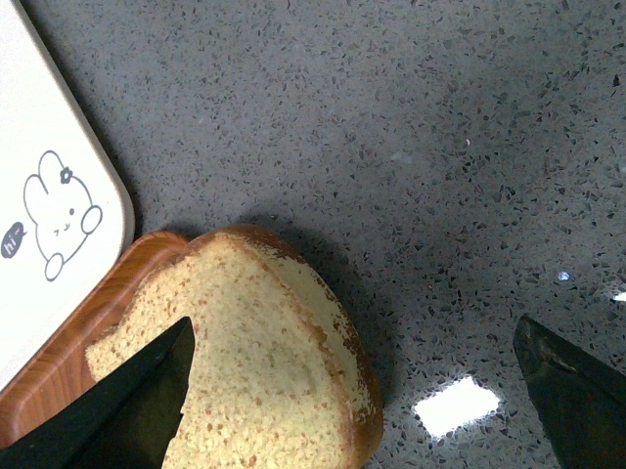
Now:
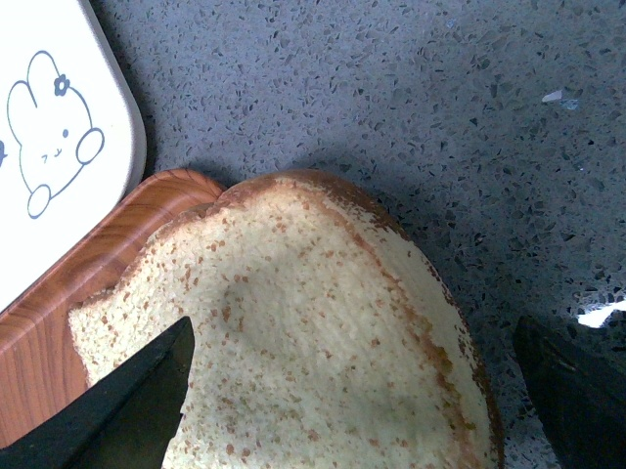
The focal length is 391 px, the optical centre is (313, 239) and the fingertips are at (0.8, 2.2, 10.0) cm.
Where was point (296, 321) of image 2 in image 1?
[238, 325]
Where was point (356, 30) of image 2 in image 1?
[271, 121]
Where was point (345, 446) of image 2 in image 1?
[277, 403]
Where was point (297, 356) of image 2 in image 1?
[242, 348]
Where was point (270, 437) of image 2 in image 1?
[233, 410]
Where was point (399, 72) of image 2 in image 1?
[302, 148]
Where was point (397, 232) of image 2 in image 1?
[295, 258]
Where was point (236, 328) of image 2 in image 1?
[203, 337]
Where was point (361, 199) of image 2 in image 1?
[270, 240]
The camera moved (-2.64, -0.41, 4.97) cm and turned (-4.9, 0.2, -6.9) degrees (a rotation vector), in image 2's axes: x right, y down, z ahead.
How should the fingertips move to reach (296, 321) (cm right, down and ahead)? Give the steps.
Match in image 1: (238, 325)
Lens distortion: small
With the camera's turn undone = (238, 325) rotated by (4.9, -0.2, 6.9) degrees = (230, 281)
Disparity in x = 230 - 296 = -66 px
Pixels from centre = 230 - 313 = -83 px
Depth = (focal length · move right - pixels from centre · move ahead) / disparity = (391 · (-2.64) - (-83) · 4.97) / (-66) = (-1032.24 - (-412.51)) / (-66) = -619.73 / (-66) = 9.4 cm
Right of the camera = (x - centre x) · depth / focal length = (296 - 313) · 9.4 / 391 = -0.4 cm
Down from the camera = (y - centre y) · depth / focal length = (321 - 239) · 9.4 / 391 = 2.0 cm
From the fingertips = (right, down, depth) - fingertips = (-0.4, 2.0, 9.4) - (0.8, 2.2, 10.0) = (-1.2, -0.2, -0.6) cm
Between the fingers? yes
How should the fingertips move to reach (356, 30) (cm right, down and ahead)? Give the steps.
Match in image 1: (271, 121)
Lens distortion: small
With the camera's turn undone = (271, 121) rotated by (4.9, -0.2, 6.9) degrees = (285, 79)
Disparity in x = 285 - 356 = -71 px
Pixels from centre = 285 - 313 = -28 px
Depth = (focal length · move right - pixels from centre · move ahead) / disparity = (391 · (-2.64) - (-28) · 4.97) / (-71) = (-1032.24 - (-139.16)) / (-71) = -893.08 / (-71) = 12.6 cm
Right of the camera = (x - centre x) · depth / focal length = (356 - 313) · 12.6 / 391 = 1.4 cm
Down from the camera = (y - centre y) · depth / focal length = (30 - 239) · 12.6 / 391 = -6.7 cm
From the fingertips = (right, down, depth) - fingertips = (1.4, -6.7, 12.6) - (0.8, 2.2, 10.0) = (0.6, -8.9, 2.6) cm
Between the fingers? no
